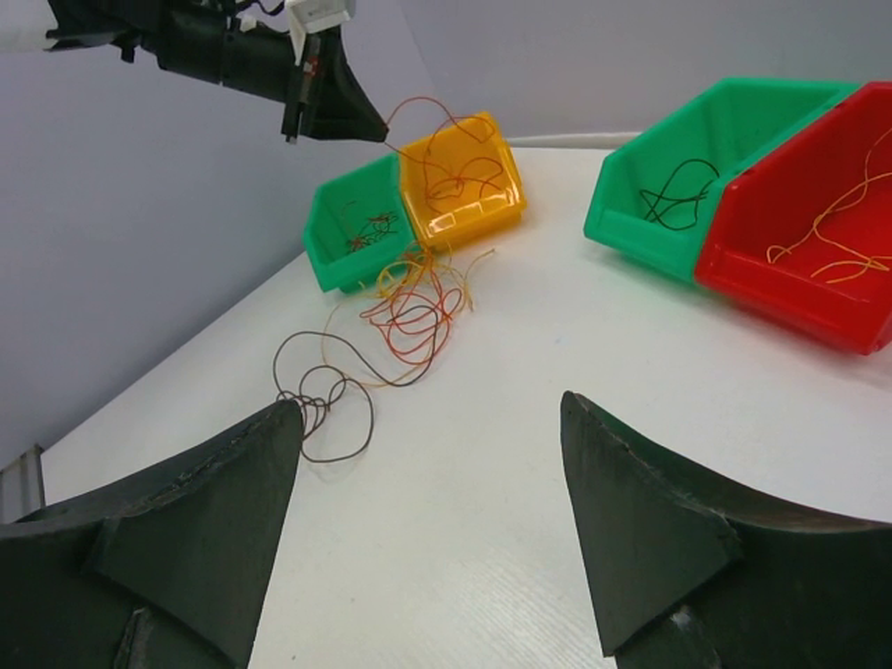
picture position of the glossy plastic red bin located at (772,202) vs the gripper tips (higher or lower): higher
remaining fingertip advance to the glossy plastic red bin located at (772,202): 229 mm
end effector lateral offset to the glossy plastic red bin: right 228 mm
